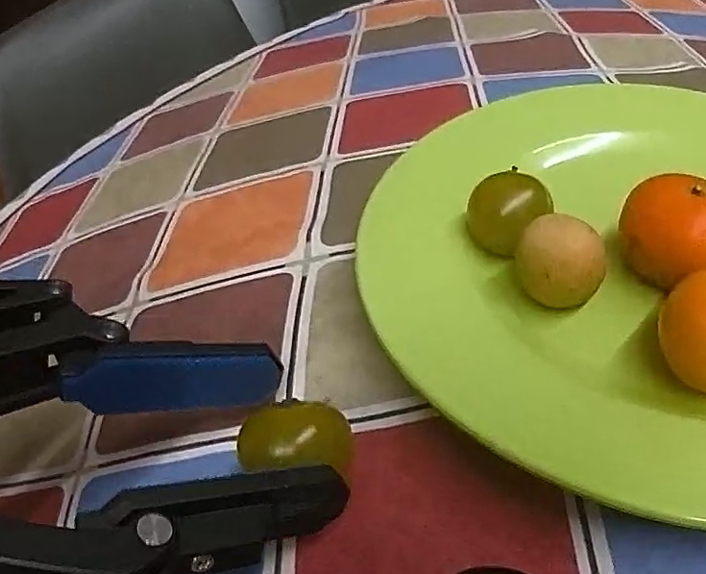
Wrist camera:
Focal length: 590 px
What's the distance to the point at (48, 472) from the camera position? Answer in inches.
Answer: About 7.1 in
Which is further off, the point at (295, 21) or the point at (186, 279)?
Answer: The point at (295, 21)
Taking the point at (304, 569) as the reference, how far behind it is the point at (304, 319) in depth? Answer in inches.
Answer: About 2.6 in
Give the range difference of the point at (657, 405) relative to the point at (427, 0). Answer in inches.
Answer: About -14.5 in
